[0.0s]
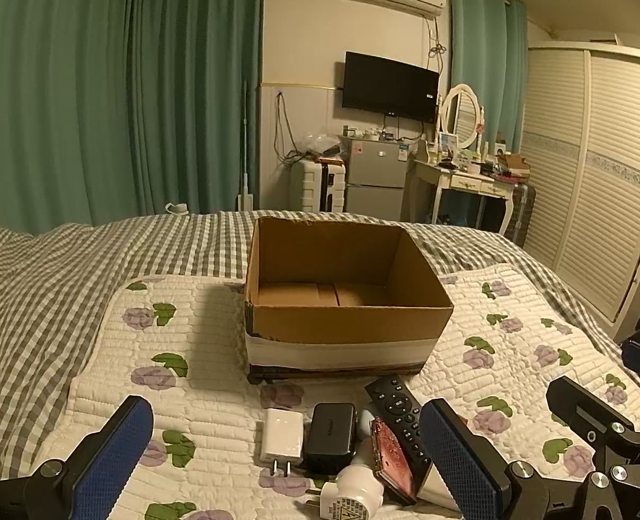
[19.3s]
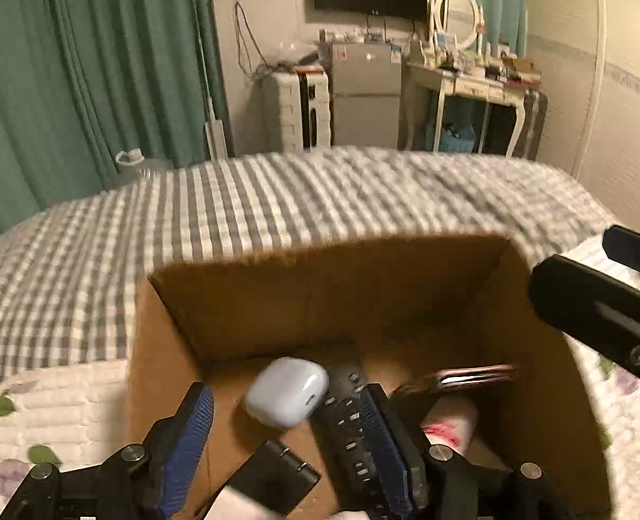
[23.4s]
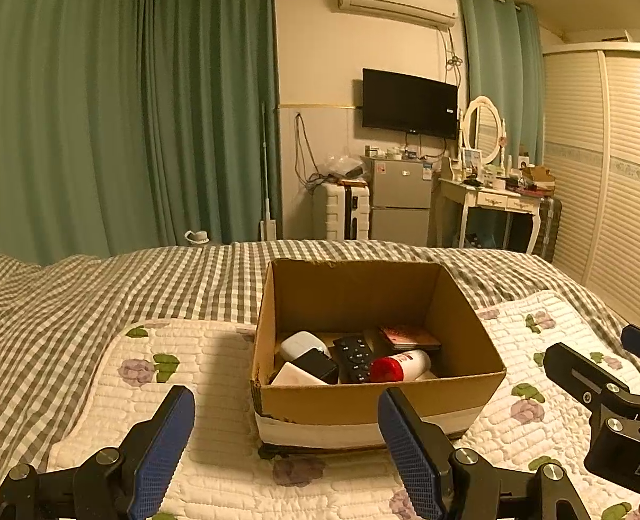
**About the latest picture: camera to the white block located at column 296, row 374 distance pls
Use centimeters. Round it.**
28 cm

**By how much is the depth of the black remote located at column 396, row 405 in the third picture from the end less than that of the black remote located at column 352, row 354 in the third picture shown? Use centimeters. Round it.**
7 cm

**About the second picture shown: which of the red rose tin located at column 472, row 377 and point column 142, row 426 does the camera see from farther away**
The red rose tin located at column 472, row 377

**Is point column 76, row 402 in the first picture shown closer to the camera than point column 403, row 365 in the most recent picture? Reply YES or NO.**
YES

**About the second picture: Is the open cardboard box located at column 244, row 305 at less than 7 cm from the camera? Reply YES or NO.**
NO

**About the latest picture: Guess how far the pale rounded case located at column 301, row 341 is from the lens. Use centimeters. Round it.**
38 cm

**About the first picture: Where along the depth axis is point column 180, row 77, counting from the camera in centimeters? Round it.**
191 cm

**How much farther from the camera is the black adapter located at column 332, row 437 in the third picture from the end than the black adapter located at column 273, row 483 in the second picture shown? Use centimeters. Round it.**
13 cm

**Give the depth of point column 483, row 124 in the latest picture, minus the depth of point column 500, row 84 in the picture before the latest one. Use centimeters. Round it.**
56 cm

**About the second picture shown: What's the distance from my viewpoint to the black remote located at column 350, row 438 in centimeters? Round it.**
18 cm

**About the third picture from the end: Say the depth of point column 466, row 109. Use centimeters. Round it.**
224 cm

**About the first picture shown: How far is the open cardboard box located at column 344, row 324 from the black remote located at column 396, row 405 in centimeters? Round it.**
10 cm

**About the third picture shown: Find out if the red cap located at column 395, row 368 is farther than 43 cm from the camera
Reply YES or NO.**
NO

